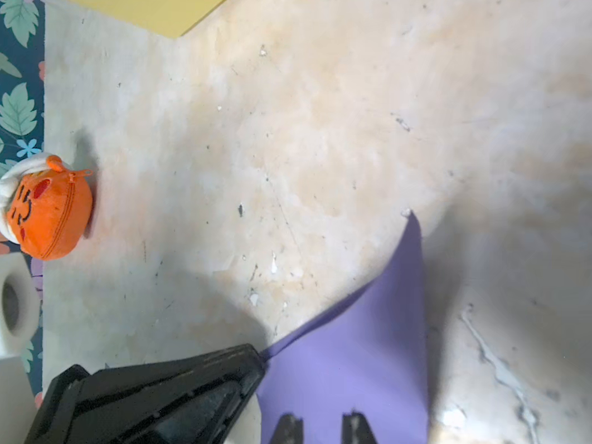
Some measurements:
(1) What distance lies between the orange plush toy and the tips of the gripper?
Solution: approx. 36.3 centimeters
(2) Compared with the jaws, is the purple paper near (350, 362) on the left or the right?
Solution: right
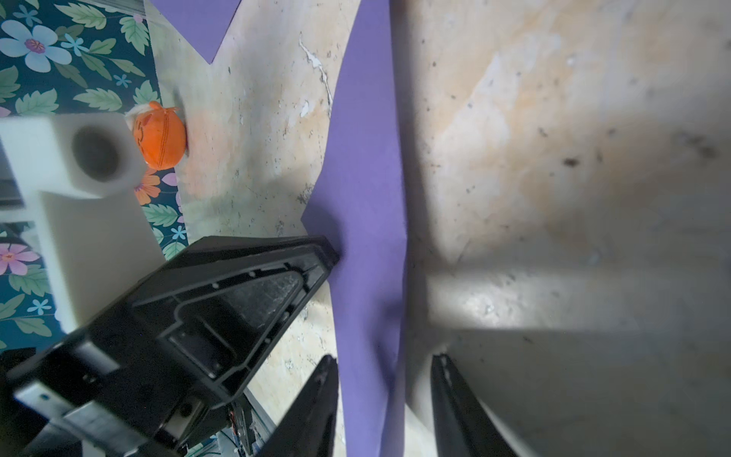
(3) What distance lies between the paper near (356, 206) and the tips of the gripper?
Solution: approx. 6.3 centimeters
